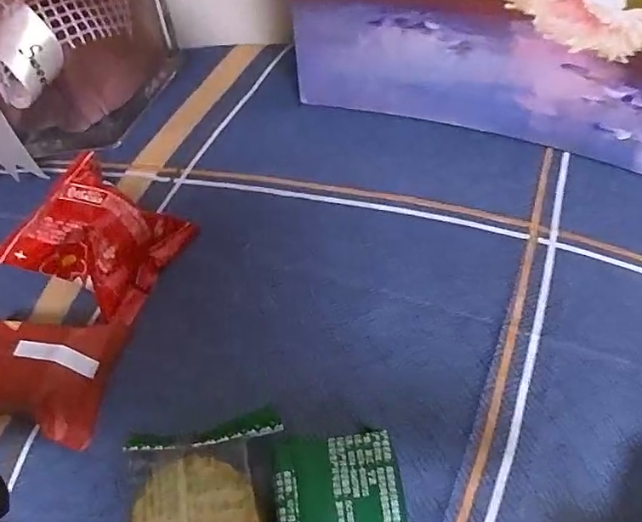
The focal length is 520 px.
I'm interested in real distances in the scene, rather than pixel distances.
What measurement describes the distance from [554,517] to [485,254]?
12.1cm

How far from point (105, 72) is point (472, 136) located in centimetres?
24.1

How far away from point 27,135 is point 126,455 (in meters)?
0.243

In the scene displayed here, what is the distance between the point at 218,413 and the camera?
8.03 inches

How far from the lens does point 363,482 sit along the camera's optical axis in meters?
0.153

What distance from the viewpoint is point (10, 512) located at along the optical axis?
0.190m

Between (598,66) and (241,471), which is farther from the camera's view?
(598,66)

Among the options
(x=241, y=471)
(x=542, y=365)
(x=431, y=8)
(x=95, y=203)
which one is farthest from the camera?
(x=431, y=8)

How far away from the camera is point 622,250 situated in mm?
225

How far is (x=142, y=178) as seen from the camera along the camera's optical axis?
310 mm

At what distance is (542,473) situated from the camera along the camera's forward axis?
0.550ft

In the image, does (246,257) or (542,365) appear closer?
(542,365)

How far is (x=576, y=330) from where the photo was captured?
0.202 meters

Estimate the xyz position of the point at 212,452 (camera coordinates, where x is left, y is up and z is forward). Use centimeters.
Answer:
(4.0, -6.7, 17.5)

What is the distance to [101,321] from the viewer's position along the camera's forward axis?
0.764 feet

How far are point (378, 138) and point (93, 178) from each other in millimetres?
154

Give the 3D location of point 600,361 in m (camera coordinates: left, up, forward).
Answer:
(-0.116, -0.037, 0.191)
